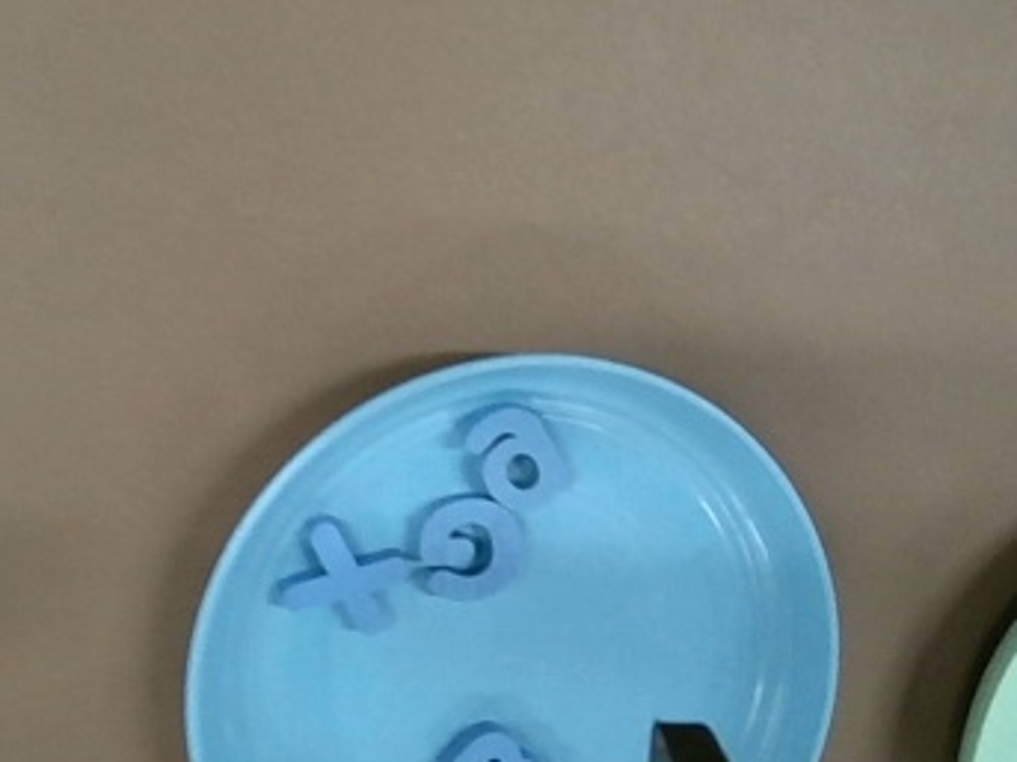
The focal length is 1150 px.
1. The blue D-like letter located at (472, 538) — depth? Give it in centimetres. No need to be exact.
The depth of the blue D-like letter located at (472, 538) is 35 centimetres.
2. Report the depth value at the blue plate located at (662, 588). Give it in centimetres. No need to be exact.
The camera is separated from the blue plate located at (662, 588) by 36 centimetres.
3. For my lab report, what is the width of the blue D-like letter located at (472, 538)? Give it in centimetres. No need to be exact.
The real-world width of the blue D-like letter located at (472, 538) is close to 3 centimetres.
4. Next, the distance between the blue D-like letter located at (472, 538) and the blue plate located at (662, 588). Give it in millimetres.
Measured point to point, the blue D-like letter located at (472, 538) and the blue plate located at (662, 588) are 64 millimetres apart.
